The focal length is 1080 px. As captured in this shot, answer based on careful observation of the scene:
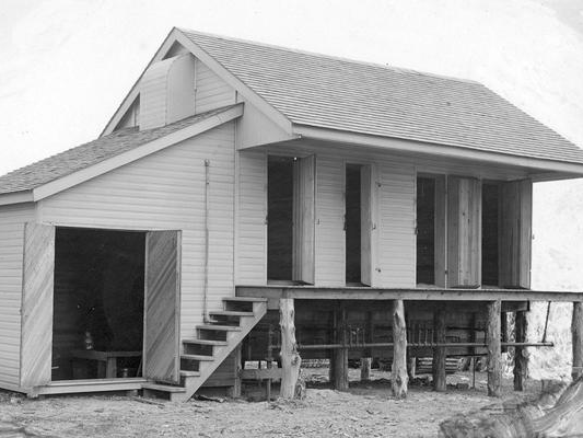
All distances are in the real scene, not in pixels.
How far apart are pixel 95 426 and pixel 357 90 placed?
812cm

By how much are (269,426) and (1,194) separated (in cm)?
544

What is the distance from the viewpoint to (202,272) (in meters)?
16.4

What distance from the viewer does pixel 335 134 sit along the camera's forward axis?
1591cm

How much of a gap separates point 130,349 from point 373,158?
17.5 feet

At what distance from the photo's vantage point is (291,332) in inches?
611

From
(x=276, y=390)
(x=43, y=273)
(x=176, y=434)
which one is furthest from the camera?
(x=276, y=390)

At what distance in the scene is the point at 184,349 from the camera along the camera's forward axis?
16.1m

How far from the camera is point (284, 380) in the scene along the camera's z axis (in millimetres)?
15391

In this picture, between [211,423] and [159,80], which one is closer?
[211,423]

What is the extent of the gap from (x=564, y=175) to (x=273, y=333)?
6.65m

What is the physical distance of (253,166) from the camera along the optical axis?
666 inches

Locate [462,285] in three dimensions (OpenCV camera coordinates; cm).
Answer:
(300, 116, 1913)

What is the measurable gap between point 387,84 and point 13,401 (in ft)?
29.4

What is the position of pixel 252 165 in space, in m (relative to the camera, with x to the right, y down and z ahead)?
(-0.61, -0.83, 16.90)

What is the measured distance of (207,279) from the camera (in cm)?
1637

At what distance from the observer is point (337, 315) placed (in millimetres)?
18030

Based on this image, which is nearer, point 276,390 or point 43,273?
point 43,273

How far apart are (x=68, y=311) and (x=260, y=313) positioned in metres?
4.58

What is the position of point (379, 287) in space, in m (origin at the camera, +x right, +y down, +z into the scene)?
(1.42, 1.11, 17.59)

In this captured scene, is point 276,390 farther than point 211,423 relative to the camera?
Yes

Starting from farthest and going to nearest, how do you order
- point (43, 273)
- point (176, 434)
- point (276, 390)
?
point (276, 390), point (43, 273), point (176, 434)

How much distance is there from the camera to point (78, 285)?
19.0 metres
